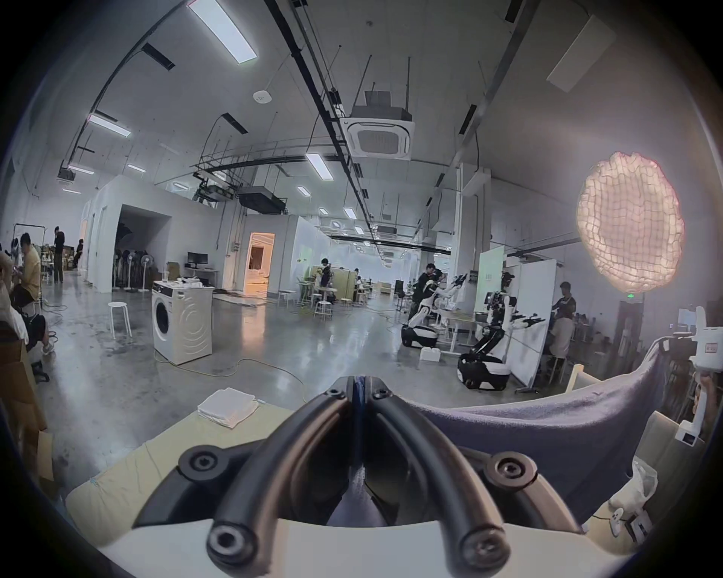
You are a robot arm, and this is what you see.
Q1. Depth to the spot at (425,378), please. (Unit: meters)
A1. Approx. 2.60 metres

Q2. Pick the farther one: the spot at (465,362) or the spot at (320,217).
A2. The spot at (320,217)

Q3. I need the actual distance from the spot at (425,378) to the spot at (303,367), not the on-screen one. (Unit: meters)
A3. Approx. 1.60 metres

